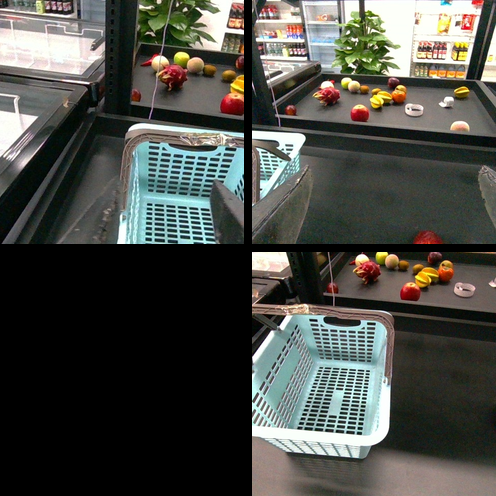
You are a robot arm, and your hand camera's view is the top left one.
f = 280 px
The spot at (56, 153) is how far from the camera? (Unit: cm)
66.6 cm
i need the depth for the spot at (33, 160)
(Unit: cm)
55.7 cm
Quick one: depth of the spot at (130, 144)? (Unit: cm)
38.3 cm
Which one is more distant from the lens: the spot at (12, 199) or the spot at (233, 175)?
The spot at (233, 175)
